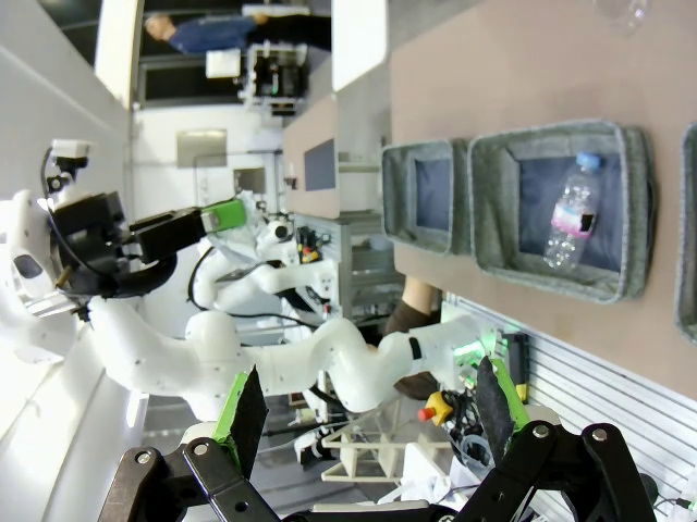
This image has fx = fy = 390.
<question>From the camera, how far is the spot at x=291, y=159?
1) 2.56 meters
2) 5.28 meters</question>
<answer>1</answer>
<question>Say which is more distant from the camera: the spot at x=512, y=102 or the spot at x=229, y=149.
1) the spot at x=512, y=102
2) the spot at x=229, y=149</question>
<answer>2</answer>
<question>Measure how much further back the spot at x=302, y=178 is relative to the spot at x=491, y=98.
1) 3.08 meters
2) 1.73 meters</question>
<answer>2</answer>
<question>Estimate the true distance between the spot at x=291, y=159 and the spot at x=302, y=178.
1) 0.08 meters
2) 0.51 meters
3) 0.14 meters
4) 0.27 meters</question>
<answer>4</answer>
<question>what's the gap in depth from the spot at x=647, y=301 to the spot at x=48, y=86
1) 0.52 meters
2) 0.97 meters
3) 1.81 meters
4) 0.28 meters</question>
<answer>3</answer>
